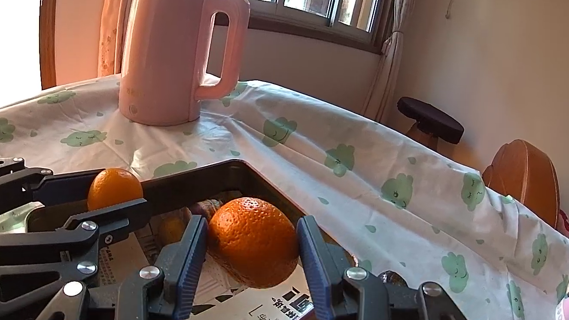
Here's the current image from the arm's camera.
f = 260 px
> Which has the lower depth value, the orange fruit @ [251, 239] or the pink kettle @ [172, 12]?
the orange fruit
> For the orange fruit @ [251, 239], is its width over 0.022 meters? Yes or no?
yes
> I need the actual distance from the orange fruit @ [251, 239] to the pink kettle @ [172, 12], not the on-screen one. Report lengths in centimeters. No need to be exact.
31 centimeters
